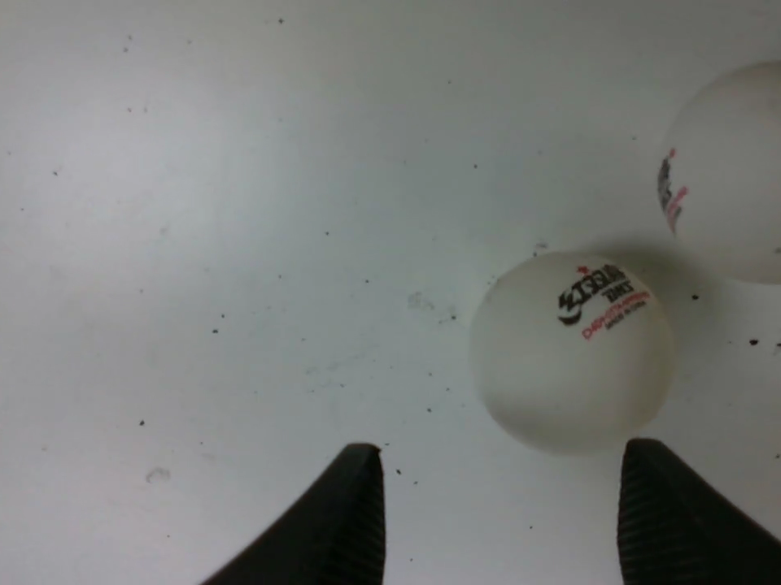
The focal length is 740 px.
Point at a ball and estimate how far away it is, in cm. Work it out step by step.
Position in the image: (778, 167)
Opposite edges: (777, 62), (777, 283)
Span in pixels = 283 - 62 = 221 px
Physical span ≈ 3.8 cm
Depth = focal length · physical span / span in pixels = 740 · 3.8 / 221 = 12.7 cm
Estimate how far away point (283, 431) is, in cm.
17.7
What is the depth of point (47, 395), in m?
0.18
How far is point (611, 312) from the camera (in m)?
0.13
